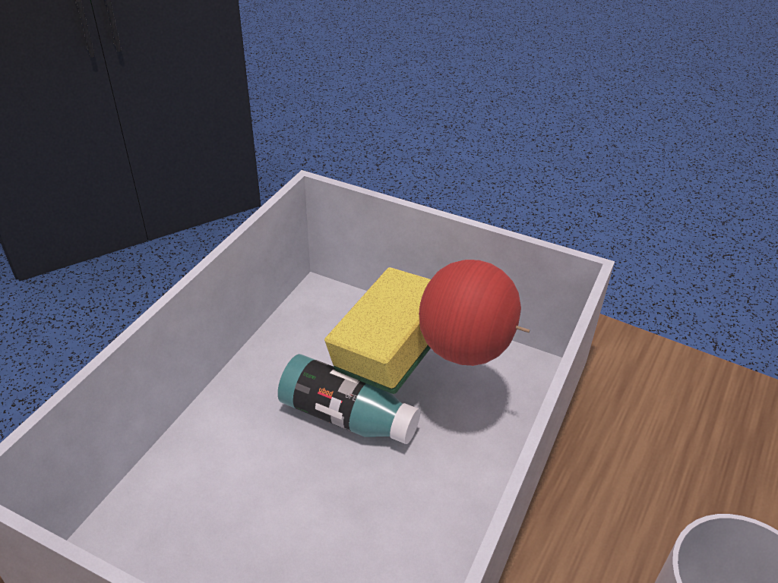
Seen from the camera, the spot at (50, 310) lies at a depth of 1846 millimeters.
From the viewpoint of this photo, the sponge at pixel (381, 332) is 583 millimeters away.
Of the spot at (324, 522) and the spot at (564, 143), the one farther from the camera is the spot at (564, 143).
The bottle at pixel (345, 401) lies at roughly 595 millimeters from the camera.
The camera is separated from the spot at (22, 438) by 468 millimeters.
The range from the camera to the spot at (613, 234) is 2140 millimeters.
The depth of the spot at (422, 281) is 620 millimeters.
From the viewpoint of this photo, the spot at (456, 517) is 563 millimeters away.
